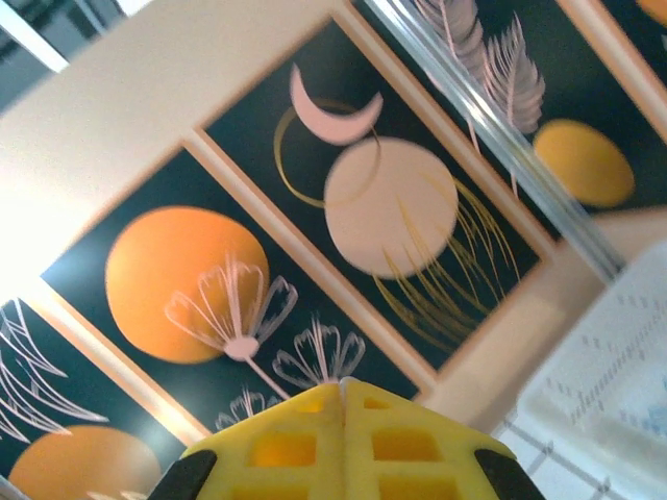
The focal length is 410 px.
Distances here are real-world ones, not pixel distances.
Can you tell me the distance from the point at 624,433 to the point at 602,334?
0.431ft

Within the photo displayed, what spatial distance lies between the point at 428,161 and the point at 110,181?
1.804 feet

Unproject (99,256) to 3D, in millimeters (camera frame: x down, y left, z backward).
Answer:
(4, 376, -657)

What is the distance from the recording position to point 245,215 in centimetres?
70.5

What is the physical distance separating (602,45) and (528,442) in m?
0.576

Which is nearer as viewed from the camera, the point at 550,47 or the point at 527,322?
the point at 550,47

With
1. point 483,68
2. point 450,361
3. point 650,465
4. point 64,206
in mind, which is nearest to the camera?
point 650,465

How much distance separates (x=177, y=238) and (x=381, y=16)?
21.09 inches

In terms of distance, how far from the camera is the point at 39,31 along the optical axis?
201.2 cm

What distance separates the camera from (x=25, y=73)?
8.440ft

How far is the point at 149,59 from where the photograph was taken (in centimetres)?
66.4

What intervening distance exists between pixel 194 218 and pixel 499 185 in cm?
56.8

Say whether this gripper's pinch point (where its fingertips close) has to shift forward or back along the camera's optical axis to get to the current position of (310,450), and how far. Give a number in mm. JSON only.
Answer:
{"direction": "back", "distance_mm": 21}

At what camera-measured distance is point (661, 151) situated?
0.573 meters

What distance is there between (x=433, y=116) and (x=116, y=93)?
1.793 ft

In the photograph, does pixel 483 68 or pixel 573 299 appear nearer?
pixel 483 68

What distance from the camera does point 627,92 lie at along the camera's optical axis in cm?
54.5

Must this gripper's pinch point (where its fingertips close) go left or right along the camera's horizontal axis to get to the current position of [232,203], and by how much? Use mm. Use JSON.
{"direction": "left", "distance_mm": 172}

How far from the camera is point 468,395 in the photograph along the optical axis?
30.94 inches

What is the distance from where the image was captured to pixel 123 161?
660mm

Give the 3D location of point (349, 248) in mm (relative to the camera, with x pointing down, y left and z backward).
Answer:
(-11, -30, -742)

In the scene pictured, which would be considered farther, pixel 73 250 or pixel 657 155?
pixel 73 250

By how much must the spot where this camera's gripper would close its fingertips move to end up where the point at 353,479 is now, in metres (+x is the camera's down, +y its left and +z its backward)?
(-0.003, -0.001, 0.036)

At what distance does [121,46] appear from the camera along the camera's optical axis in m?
0.654

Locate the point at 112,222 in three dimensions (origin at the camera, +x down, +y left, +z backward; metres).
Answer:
(-0.052, 0.357, -0.660)

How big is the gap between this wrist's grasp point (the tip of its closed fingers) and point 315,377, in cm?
66.6

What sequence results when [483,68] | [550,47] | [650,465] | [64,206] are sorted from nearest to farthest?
[650,465], [550,47], [64,206], [483,68]
